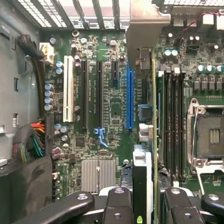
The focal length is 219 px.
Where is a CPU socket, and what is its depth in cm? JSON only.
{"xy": [215, 134], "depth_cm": 29.8}
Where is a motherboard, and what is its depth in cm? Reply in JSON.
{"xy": [105, 99], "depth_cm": 29.5}
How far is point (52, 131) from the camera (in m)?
0.28
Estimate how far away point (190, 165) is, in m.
0.29
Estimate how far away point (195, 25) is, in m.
0.29
